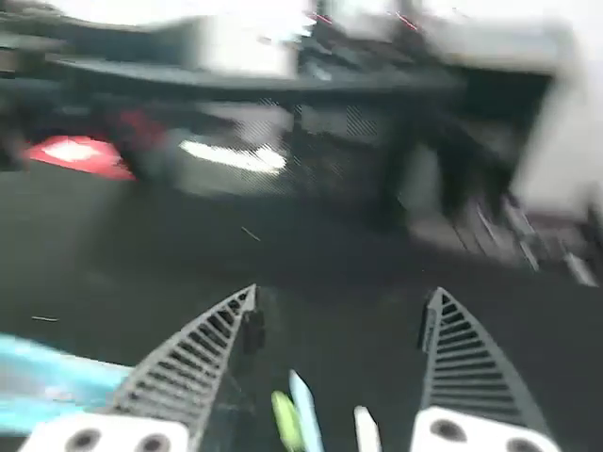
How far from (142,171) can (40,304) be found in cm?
24.3

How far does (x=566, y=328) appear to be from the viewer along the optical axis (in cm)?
38.3

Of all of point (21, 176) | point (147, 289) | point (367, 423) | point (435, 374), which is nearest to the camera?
point (435, 374)

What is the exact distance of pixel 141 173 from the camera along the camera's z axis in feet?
2.058

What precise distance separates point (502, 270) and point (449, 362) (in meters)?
0.395

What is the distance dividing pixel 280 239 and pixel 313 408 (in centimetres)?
20.8

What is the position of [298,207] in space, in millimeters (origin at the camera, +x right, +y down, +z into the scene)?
(2, -18, 549)

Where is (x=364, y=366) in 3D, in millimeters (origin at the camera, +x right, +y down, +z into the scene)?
(58, 125, 367)

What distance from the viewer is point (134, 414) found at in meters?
0.079

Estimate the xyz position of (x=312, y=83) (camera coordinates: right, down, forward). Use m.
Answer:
(0.018, -0.157, 0.485)

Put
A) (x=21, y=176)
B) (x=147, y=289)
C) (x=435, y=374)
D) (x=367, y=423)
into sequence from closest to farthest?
(x=435, y=374) → (x=367, y=423) → (x=147, y=289) → (x=21, y=176)

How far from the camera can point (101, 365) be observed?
378 millimetres

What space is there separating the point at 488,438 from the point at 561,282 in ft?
1.386

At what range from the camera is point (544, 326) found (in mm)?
387

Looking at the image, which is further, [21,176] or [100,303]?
[21,176]

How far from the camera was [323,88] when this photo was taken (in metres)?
0.485

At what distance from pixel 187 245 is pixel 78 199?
0.207 metres

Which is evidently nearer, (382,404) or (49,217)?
(382,404)

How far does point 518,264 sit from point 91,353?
0.429 meters

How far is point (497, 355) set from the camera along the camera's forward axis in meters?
0.090

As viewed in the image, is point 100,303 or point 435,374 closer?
point 435,374

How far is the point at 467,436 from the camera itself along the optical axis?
0.071 m

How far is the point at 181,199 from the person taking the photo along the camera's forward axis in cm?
58.2
